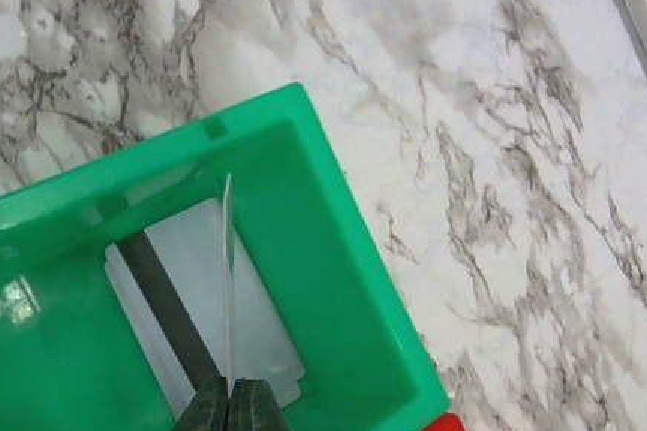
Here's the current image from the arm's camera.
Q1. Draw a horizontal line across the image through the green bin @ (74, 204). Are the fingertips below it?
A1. Yes

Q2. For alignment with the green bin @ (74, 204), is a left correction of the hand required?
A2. Yes

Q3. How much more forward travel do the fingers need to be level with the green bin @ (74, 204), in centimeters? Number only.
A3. 5.4

